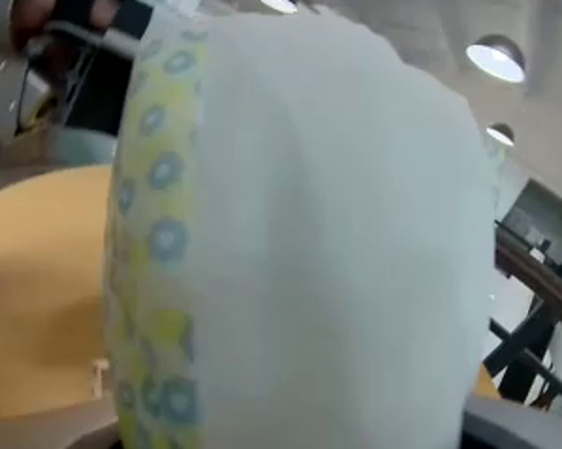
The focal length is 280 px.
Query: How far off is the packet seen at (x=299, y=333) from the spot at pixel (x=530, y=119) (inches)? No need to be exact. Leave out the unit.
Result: 233
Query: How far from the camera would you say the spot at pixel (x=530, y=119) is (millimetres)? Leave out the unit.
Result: 3725
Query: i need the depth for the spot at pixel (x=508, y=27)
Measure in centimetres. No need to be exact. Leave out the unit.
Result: 265
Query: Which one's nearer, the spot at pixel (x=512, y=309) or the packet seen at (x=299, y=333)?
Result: packet seen at (x=299, y=333)
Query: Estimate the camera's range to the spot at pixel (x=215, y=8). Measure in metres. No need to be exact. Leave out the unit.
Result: 3.13
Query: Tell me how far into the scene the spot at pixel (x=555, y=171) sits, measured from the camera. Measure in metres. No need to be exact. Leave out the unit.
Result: 3.66
